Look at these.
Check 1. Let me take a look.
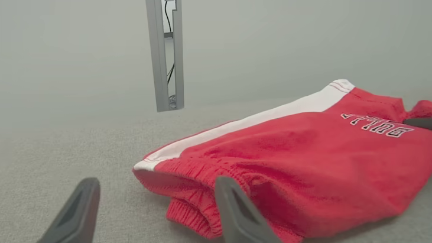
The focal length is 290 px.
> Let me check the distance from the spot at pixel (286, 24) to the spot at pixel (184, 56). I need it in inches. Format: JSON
{"result_in": 9}
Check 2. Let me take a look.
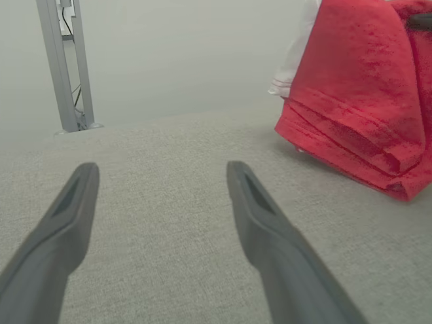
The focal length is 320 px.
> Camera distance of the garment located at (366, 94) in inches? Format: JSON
{"result_in": 12}
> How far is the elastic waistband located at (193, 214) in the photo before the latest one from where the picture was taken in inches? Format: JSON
{"result_in": 7}
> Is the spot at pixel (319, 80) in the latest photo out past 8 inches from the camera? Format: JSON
{"result": true}
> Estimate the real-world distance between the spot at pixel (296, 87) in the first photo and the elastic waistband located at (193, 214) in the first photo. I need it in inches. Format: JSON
{"result_in": 26}
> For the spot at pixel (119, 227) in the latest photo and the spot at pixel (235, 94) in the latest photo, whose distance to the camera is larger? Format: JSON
{"result": "spot at pixel (235, 94) in the latest photo"}
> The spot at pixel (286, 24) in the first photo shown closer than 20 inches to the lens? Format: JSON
{"result": false}
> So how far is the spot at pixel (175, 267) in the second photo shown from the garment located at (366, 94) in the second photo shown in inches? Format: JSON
{"result_in": 9}
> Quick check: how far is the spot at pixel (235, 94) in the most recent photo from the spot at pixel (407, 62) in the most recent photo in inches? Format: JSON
{"result_in": 22}
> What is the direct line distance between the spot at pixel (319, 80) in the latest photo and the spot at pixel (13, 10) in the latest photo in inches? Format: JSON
{"result_in": 21}
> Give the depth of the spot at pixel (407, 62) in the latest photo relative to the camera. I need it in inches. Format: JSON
{"result_in": 11}
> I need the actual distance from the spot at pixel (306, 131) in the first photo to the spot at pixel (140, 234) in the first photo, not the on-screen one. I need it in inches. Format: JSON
{"result_in": 7}
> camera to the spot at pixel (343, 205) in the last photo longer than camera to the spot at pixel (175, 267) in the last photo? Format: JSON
{"result": true}
